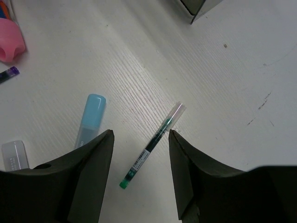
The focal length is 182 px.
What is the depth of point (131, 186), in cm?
24.5
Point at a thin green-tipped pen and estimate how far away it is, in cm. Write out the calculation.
Position in the image: (153, 144)
Endpoints: (121, 187), (182, 104)
Span in the image = sqrt((182 - 121)^2 + (187 - 104)^2) = 103 px
True span: about 14.2 cm
Depth = focal length * true span / span in the image = 182 * 14.2 / 103 = 25.1 cm
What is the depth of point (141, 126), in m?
0.256
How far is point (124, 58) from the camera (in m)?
0.264
